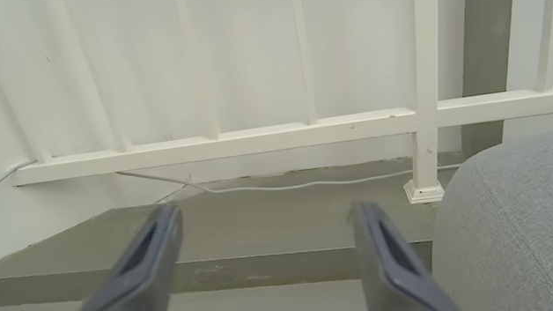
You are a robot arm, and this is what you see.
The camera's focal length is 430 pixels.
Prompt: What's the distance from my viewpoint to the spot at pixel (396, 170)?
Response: ~971 mm

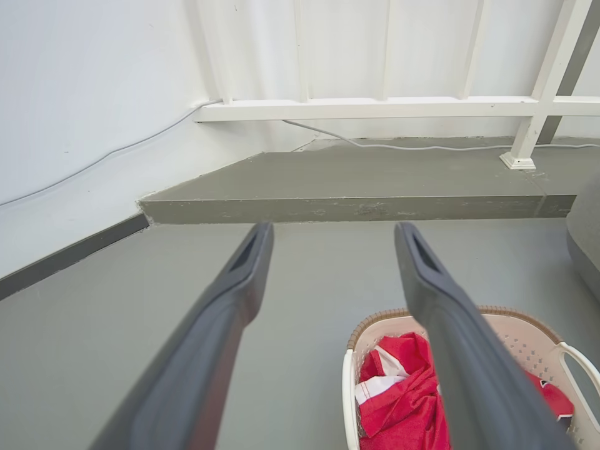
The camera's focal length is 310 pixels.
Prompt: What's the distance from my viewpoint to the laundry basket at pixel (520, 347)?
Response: ~408 mm

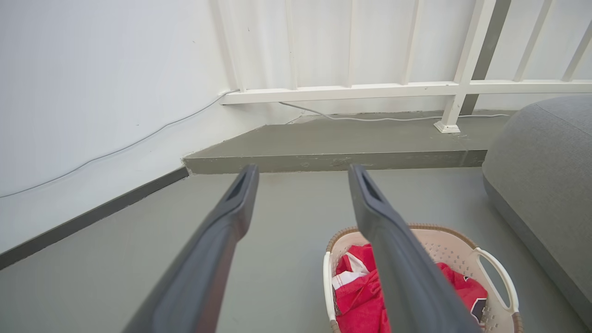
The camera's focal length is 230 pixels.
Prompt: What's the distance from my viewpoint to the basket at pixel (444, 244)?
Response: ~442 mm

